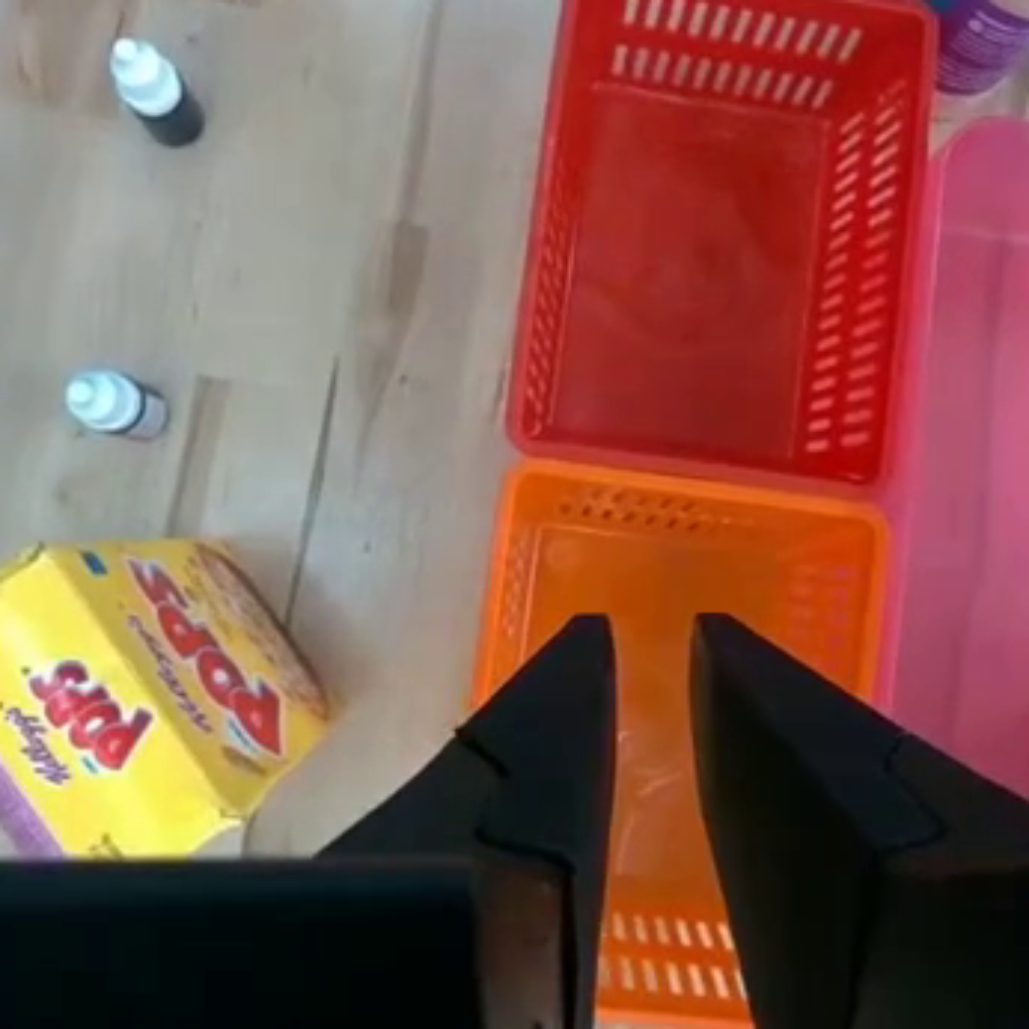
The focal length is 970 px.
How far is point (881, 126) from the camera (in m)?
0.31
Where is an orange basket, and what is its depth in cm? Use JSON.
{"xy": [634, 548], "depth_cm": 32.9}
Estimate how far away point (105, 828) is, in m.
0.19
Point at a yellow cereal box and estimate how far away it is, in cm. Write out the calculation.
Pixel: (105, 682)
Opposite edges: (22, 555), (210, 837)
Apparent size = sqrt((210 - 22)^2 + (837 - 555)^2) = 339 px
Physical size ≈ 6.9 cm
Depth = focal length * physical size / apparent size = 970 * 6.9 / 339 = 19.7 cm
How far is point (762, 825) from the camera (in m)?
0.08
